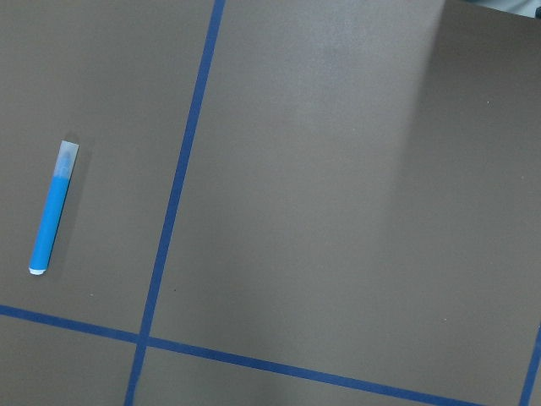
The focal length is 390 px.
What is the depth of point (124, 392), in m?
0.397
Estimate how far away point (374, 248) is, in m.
0.395
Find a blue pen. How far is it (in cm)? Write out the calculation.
Location: (53, 212)
Edges: (35, 275), (70, 142)
Span in pixels = √((70 − 35)² + (275 − 142)²) = 138 px
Physical span ≈ 13.4 cm
Depth = focal length × physical span ÷ span in pixels = 390 × 13.4 ÷ 138 = 37.9 cm
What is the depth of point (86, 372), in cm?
39.5
